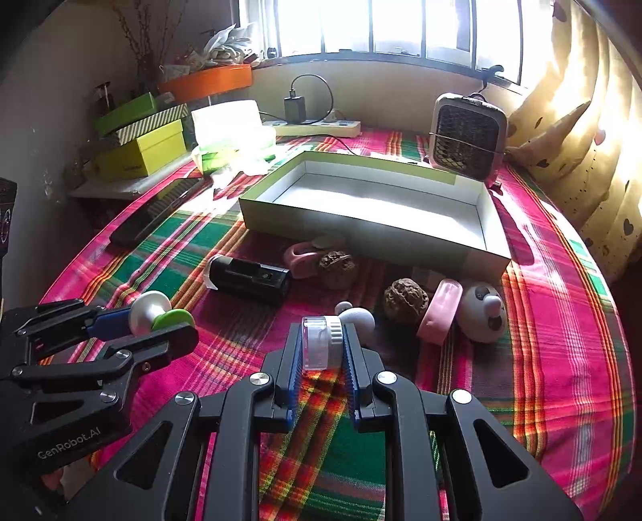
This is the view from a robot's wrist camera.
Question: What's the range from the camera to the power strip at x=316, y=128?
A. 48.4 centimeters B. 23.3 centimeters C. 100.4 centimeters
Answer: A. 48.4 centimeters

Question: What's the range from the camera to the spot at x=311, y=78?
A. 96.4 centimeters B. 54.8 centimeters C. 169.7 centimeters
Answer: B. 54.8 centimeters

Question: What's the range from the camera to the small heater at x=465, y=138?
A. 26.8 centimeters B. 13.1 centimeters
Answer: A. 26.8 centimeters

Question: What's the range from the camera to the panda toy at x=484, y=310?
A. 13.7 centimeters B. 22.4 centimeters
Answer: A. 13.7 centimeters

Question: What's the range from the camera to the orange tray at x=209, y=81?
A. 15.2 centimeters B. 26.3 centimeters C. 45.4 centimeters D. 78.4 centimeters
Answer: C. 45.4 centimeters

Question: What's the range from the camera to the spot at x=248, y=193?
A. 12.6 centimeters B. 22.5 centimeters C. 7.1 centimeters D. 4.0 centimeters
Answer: B. 22.5 centimeters

